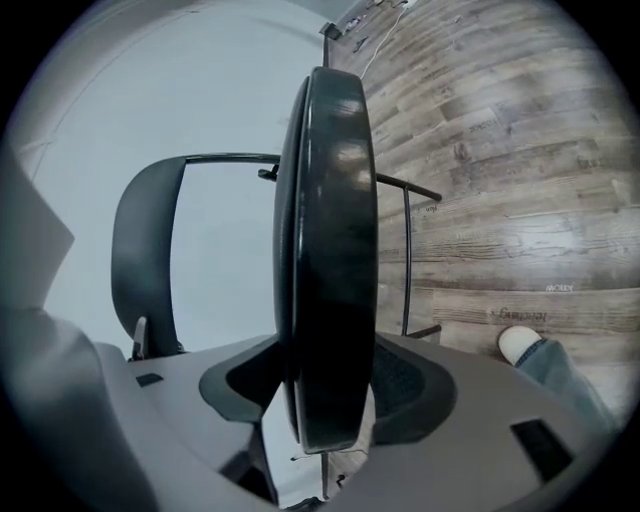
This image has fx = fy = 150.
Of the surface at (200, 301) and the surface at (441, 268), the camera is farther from the surface at (200, 301).
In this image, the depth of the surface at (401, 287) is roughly 53 cm.
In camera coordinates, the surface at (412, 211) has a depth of 49 cm.
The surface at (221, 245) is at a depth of 63 cm.
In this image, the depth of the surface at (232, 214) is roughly 66 cm.
